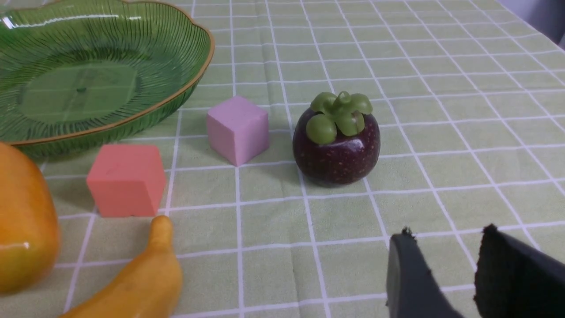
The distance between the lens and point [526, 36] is 483 mm.
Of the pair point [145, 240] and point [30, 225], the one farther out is point [145, 240].
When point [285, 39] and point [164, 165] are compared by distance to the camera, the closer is point [164, 165].
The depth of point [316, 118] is 263 mm.
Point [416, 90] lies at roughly 391 mm from the camera.
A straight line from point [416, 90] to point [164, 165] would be 246 mm long.
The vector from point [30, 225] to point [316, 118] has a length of 171 mm.
